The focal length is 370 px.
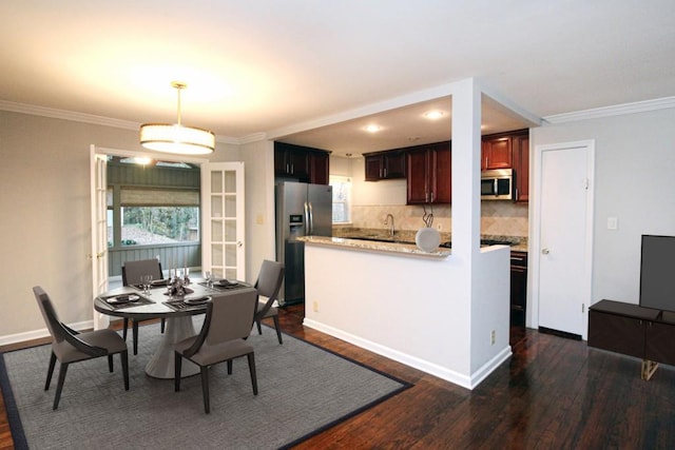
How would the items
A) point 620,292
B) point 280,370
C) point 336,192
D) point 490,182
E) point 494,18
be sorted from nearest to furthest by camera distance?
1. point 494,18
2. point 280,370
3. point 620,292
4. point 490,182
5. point 336,192

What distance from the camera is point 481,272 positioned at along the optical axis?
2.99 m

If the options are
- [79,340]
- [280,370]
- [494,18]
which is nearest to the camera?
[494,18]

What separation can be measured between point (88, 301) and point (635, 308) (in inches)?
221

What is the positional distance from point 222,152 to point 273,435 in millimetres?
4106

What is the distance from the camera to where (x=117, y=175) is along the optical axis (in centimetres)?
734

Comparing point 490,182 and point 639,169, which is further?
point 490,182

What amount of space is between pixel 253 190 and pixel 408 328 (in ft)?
10.2

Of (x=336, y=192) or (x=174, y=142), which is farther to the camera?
(x=336, y=192)

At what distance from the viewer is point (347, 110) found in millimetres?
3795

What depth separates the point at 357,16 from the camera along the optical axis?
6.45 feet

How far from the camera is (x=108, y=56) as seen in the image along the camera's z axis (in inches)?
97.7

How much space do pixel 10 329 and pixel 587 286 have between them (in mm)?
6005

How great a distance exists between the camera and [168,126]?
2760 mm

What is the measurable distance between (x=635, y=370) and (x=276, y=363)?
310cm

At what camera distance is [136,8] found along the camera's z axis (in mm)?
1895

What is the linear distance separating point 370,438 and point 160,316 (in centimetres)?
162

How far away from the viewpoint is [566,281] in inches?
159

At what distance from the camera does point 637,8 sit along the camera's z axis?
1.87 metres

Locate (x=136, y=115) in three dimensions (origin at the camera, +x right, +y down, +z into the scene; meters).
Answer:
(-2.22, -1.21, 4.08)

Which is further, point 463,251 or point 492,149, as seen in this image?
point 492,149

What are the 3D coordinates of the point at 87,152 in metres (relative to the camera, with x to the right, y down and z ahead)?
(-2.83, -0.82, 4.17)

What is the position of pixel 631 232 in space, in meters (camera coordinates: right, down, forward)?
(2.88, 0.07, 3.62)
